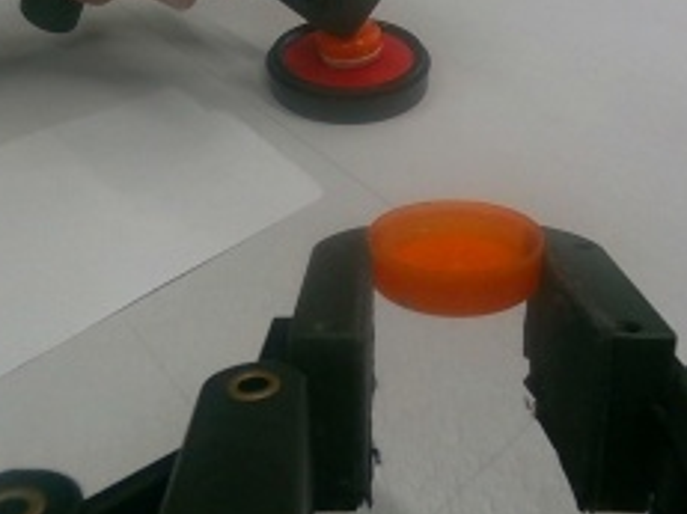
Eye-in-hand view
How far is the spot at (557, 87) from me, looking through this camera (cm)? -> ~27.4 cm
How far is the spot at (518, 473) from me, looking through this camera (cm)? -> ~15.1 cm
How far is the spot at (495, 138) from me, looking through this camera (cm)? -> ~24.8 cm
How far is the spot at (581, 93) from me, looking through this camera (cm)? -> ~27.1 cm
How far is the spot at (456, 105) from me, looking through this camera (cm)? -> ~26.5 cm
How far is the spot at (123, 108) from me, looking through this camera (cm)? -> ~26.7 cm
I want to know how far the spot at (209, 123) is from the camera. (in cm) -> ~25.9 cm
